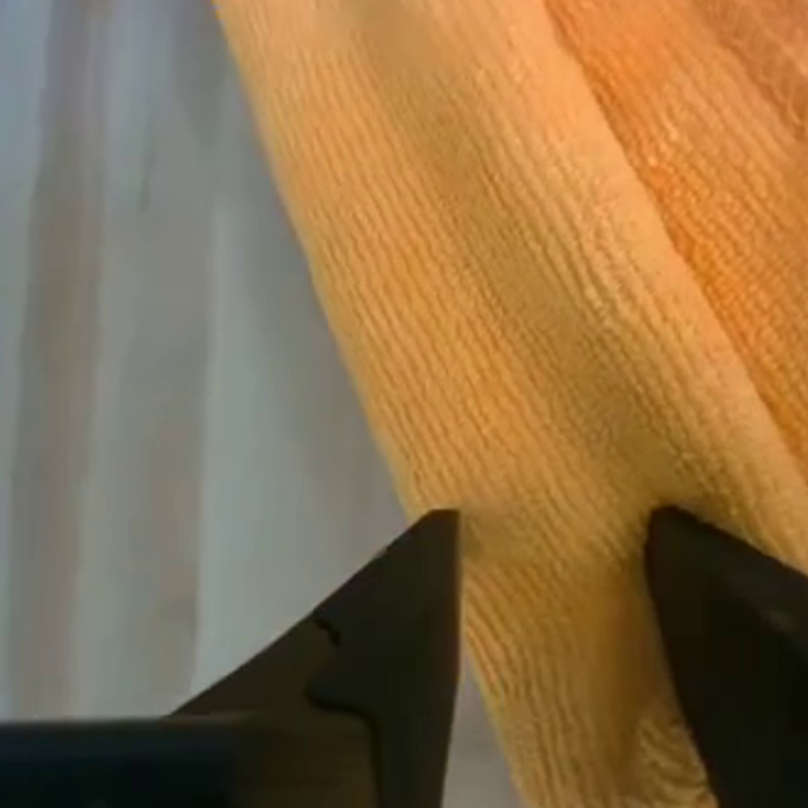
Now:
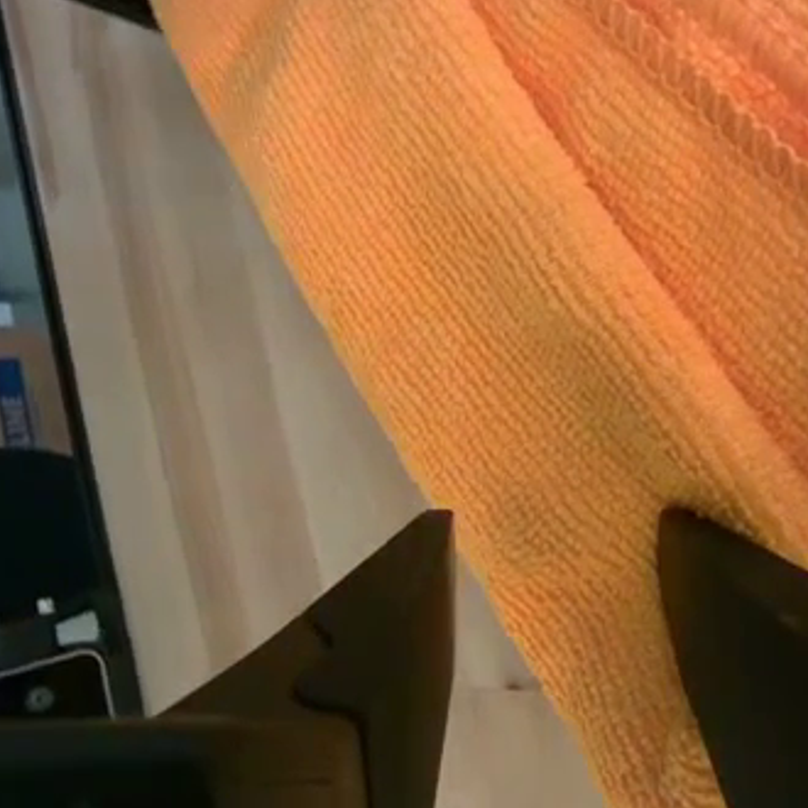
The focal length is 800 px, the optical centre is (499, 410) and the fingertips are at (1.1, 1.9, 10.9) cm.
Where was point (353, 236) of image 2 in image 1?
[367, 174]
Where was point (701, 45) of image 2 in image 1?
out of view
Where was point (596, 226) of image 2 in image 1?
[642, 220]
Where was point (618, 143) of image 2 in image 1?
[704, 136]
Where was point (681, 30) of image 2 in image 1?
[797, 49]
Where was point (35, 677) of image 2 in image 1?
out of view
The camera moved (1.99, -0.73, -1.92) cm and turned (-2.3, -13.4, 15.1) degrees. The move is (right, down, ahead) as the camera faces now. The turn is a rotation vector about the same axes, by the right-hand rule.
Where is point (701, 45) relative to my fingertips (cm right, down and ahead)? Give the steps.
Match in image 1: out of view, so can't triangulate
Depth ≈ 10.4 cm
Right of the camera = (x - centre x) * depth / focal length = (701 - 499) * 10.4 / 800 = 2.6 cm
Down from the camera = (y - centre y) * depth / focal length = (45 - 410) * 10.4 / 800 = -4.7 cm
Offset = (right, down, depth) - fingertips = (2.6, -4.7, 10.4) - (1.1, 1.9, 10.9) = (1.5, -6.6, -0.5) cm
Would closing now pinch that exact spot? no
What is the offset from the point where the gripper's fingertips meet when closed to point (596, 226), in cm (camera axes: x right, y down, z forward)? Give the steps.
Match in image 1: (642, 220)
Lens distortion: small
Corrected for the turn = (642, 220) rotated by (2.3, 13.4, -15.1) degrees = (783, 113)
Shift in x = 783 - 596 = 187 px
Pixels from centre = 783 - 499 = 284 px
Depth = (focal length * move right - pixels from centre * move ahead) / shift = (800 * 1.99 - 284 * (-1.92)) / 187 = (1592 - (-545.28)) / 187 = 2137.28 / 187 = 11.4 cm
Right of the camera = (x - centre x) * depth / focal length = (596 - 499) * 11.4 / 800 = 1.4 cm
Down from the camera = (y - centre y) * depth / focal length = (226 - 410) * 11.4 / 800 = -2.6 cm
Offset = (right, down, depth) - fingertips = (1.4, -2.6, 11.4) - (1.1, 1.9, 10.9) = (0.3, -4.5, 0.5) cm
Would closing now pinch that exact spot? no
